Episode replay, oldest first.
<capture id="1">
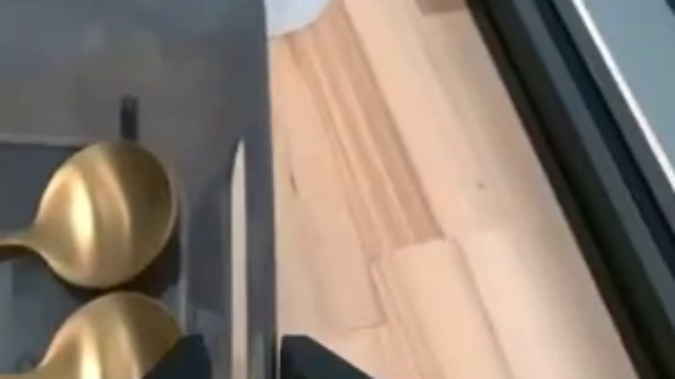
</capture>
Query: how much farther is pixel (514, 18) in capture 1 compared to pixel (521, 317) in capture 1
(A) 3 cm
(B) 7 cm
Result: A
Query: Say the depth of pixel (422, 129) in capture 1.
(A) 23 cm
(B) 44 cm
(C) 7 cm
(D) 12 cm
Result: A
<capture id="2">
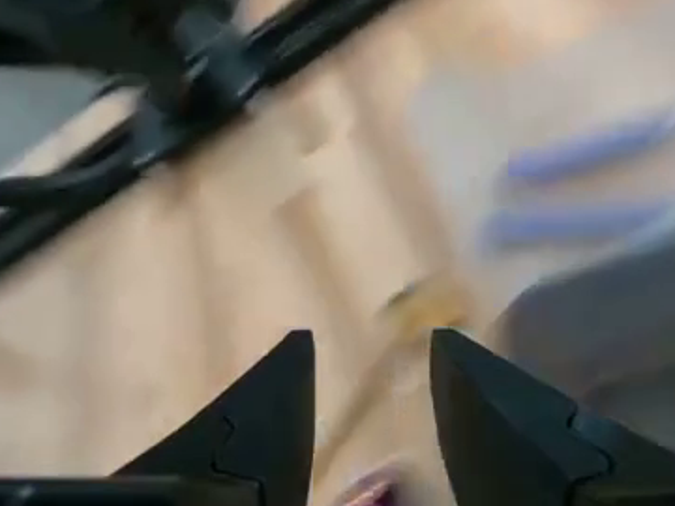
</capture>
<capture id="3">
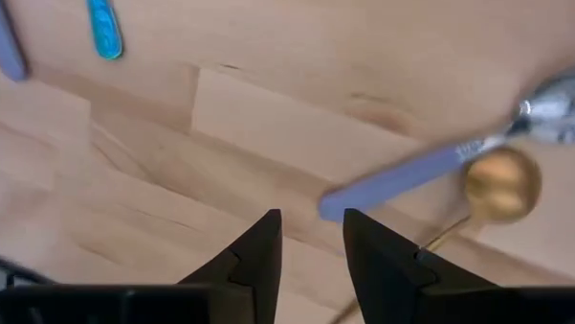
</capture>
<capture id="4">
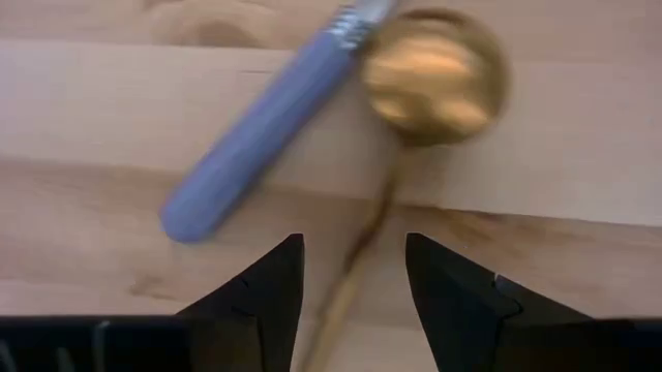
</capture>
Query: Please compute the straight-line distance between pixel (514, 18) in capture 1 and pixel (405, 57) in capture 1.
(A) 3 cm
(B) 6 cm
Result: A
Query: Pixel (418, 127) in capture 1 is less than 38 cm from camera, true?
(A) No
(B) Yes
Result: B
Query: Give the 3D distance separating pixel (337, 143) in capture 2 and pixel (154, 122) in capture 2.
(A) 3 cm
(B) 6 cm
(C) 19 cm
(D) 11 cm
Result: C
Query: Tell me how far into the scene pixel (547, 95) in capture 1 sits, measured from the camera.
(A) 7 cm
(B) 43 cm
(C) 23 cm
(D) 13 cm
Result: C
